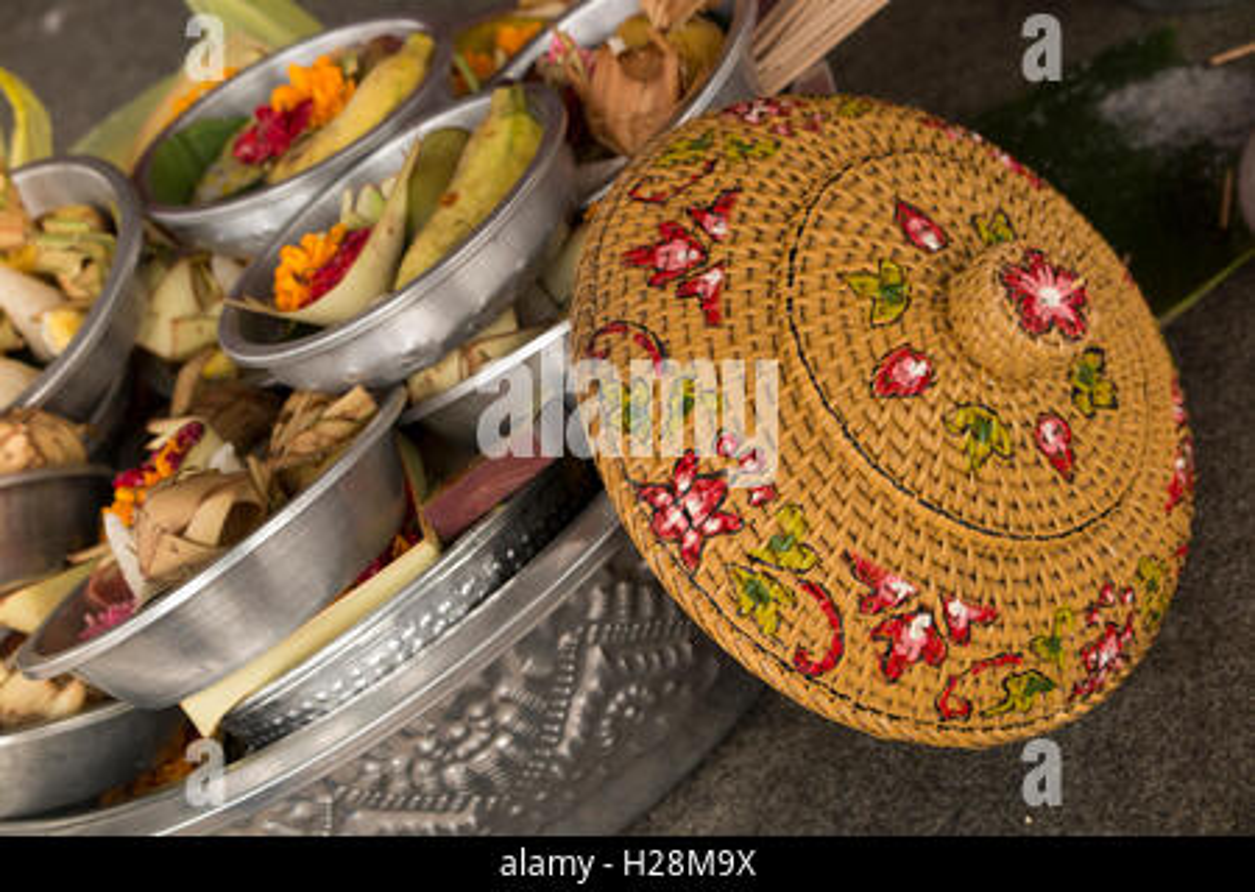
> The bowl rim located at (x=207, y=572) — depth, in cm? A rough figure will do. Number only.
53
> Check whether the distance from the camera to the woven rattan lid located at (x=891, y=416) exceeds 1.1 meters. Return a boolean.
false
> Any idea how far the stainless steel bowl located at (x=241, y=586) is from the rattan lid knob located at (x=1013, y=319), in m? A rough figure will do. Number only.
0.26
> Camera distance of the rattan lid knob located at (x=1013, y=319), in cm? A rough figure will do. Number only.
51
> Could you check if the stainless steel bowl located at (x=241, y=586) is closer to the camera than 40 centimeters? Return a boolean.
false
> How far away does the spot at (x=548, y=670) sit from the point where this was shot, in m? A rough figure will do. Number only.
0.59
